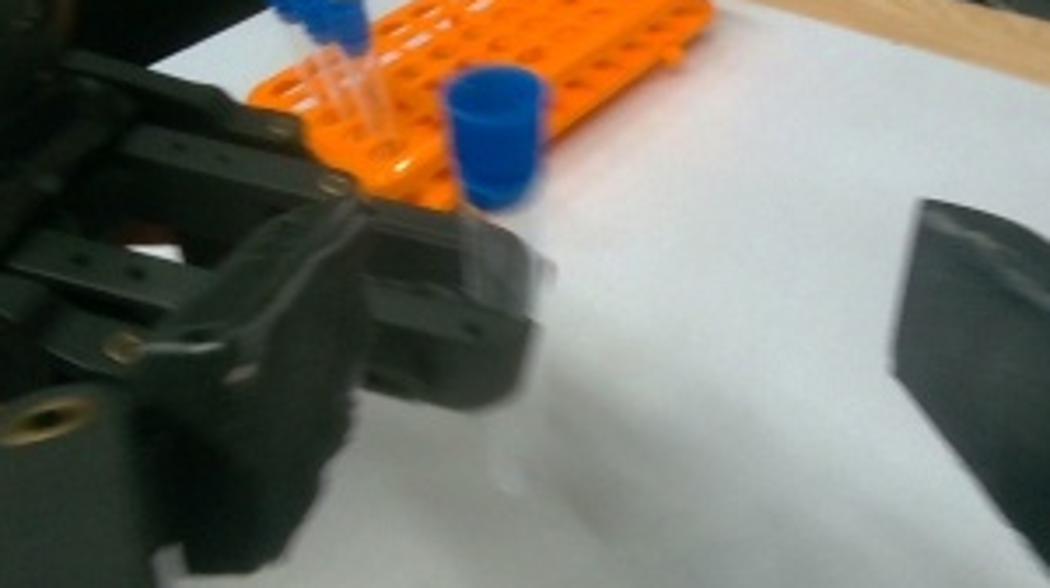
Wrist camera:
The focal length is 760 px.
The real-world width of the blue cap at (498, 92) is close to 0.6 inches.
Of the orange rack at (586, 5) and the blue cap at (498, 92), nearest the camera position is the blue cap.
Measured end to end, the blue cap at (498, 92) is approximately 0.9 inches.
